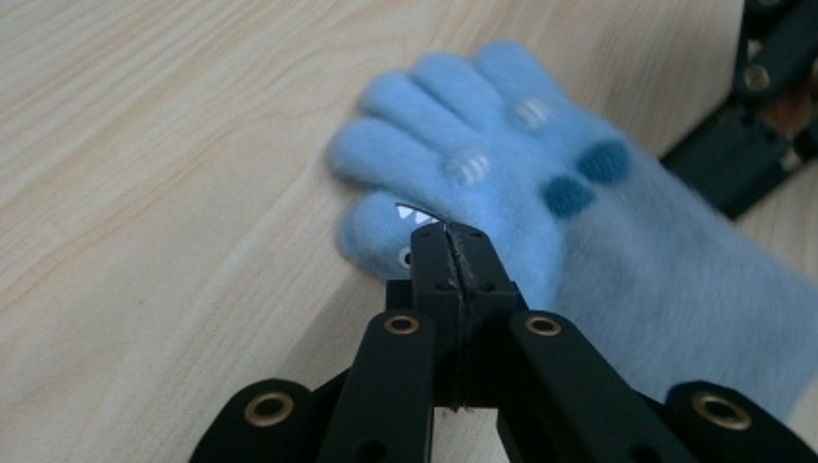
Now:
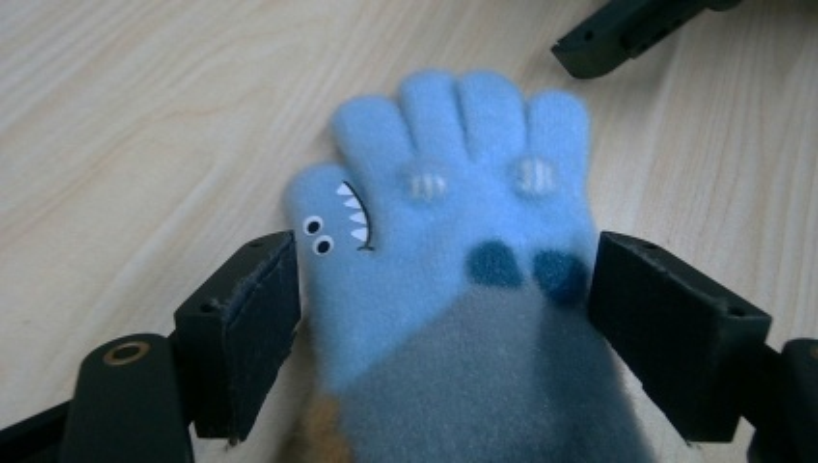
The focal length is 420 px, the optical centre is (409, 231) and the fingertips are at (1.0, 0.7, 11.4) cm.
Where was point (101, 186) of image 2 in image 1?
[203, 178]
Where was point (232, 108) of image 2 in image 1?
[322, 113]
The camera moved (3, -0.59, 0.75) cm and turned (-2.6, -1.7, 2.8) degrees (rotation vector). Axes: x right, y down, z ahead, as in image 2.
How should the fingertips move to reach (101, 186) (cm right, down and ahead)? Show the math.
Match in image 1: (203, 178)
Lens distortion: small
With the camera's turn undone = (203, 178) rotated by (2.6, 1.7, -2.8) degrees = (214, 169)
Parallax in x = 214 - 101 = 113 px
Pixels from centre = 214 - 409 = -195 px
Depth = (focal length * move right - pixels from centre * move ahead) / parallax = (420 * 3 - (-195) * 0.75) / 113 = (1260 - (-146.25)) / 113 = 1406.25 / 113 = 12.4 cm
Right of the camera = (x - centre x) * depth / focal length = (101 - 409) * 12.4 / 420 = -9.1 cm
Down from the camera = (y - centre y) * depth / focal length = (186 - 231) * 12.4 / 420 = -1.3 cm
Offset = (right, down, depth) - fingertips = (-9.1, -1.3, 12.4) - (1.0, 0.7, 11.4) = (-10.1, -2.0, 1.0) cm
If I closed now, would that point be between the fingertips? no
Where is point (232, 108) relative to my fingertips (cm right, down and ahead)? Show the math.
Match in image 1: (322, 113)
Lens distortion: small
With the camera's turn undone = (322, 113) rotated by (2.6, 1.7, -2.8) degrees = (328, 97)
Parallax in x = 328 - 232 = 96 px
Pixels from centre = 328 - 409 = -81 px
Depth = (focal length * move right - pixels from centre * move ahead) / parallax = (420 * 3 - (-81) * 0.75) / 96 = (1260 - (-60.75)) / 96 = 1320.75 / 96 = 13.8 cm
Right of the camera = (x - centre x) * depth / focal length = (232 - 409) * 13.8 / 420 = -5.8 cm
Down from the camera = (y - centre y) * depth / focal length = (108 - 231) * 13.8 / 420 = -4.0 cm
Offset = (right, down, depth) - fingertips = (-5.8, -4.0, 13.8) - (1.0, 0.7, 11.4) = (-6.8, -4.7, 2.4) cm
If I closed now, would that point be between the fingertips? no
